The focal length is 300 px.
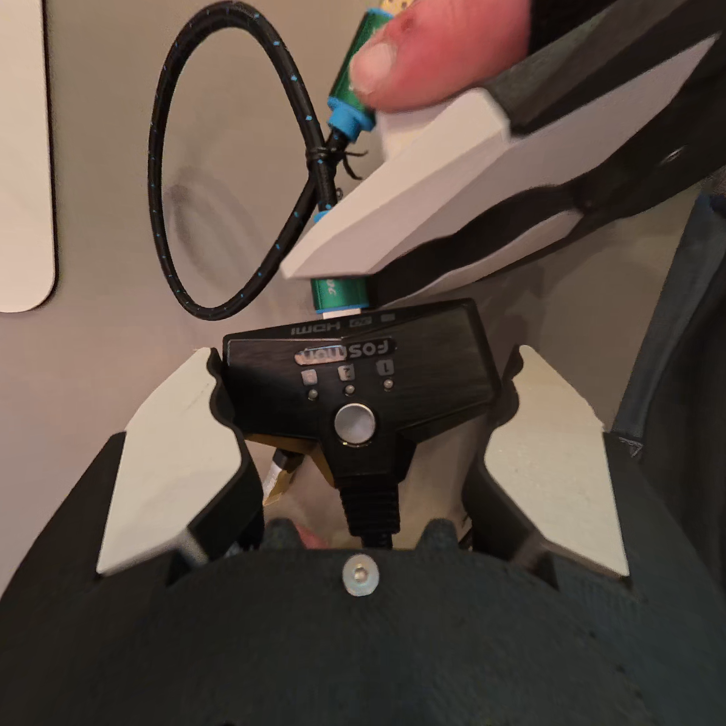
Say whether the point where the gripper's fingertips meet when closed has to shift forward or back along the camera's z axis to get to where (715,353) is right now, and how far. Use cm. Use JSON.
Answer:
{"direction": "forward", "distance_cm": 8.1}

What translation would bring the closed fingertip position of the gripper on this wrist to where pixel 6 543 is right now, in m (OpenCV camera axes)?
(-0.267, 0.145, 0.085)

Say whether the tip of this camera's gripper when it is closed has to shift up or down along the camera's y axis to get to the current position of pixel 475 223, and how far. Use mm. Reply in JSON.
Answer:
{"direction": "up", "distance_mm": 40}

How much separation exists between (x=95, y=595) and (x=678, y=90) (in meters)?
0.152

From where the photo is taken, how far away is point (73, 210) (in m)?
0.188

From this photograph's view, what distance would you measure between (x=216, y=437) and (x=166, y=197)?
186mm

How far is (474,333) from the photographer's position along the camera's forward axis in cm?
10.1

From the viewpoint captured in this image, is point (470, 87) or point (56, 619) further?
point (470, 87)

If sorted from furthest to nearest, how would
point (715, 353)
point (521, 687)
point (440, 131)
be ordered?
point (715, 353), point (440, 131), point (521, 687)

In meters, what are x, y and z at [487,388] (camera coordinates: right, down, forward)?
(0.041, 0.008, 0.101)

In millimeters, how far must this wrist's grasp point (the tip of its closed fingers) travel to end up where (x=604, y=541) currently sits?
106

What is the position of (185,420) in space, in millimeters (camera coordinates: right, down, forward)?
(-49, 16, 83)

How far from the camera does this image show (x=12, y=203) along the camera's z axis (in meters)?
0.182

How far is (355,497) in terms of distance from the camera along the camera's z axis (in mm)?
115

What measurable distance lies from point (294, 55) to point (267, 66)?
17mm

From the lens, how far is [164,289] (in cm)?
20.0

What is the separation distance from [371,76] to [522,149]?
41 millimetres

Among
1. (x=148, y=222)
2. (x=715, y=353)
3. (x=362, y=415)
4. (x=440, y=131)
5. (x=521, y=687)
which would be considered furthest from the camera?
(x=715, y=353)

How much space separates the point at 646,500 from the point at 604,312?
207 millimetres

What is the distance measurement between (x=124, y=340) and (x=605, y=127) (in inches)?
10.15

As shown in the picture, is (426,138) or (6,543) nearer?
(426,138)

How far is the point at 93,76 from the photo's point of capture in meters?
0.175

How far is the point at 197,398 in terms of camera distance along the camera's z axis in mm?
91

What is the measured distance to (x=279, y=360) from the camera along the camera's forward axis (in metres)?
0.108

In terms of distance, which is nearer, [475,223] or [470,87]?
[470,87]

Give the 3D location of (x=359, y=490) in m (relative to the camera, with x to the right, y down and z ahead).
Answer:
(-0.001, 0.048, 0.114)

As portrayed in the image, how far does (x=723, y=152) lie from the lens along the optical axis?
98 mm
